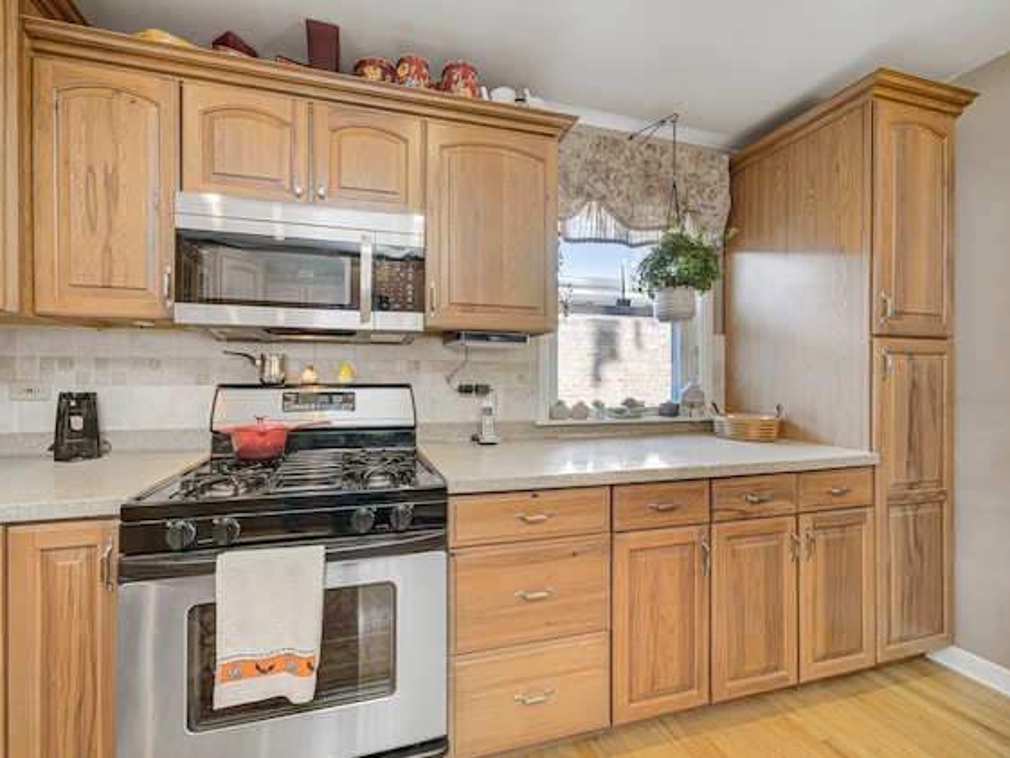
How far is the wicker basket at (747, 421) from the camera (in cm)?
217.0
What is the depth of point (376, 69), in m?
1.721
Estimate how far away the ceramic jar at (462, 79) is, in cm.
178.8
